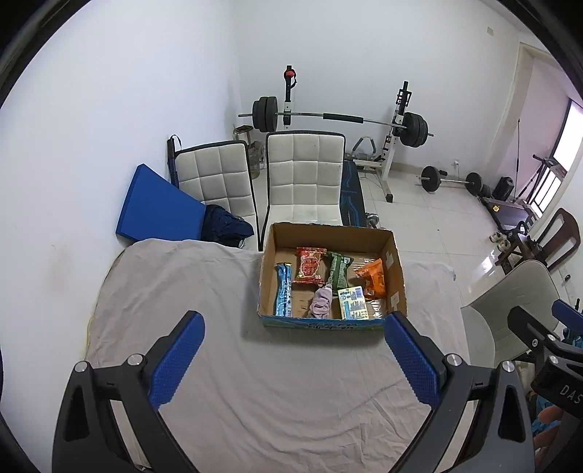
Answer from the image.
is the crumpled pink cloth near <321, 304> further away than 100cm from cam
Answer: no
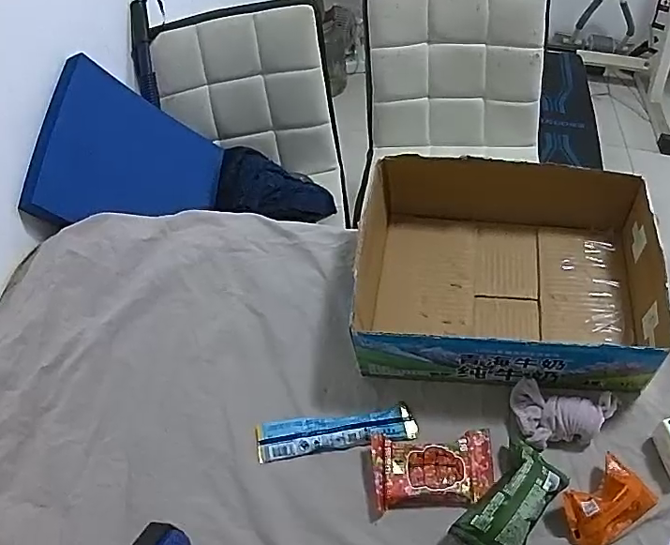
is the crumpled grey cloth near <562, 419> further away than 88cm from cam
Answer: no
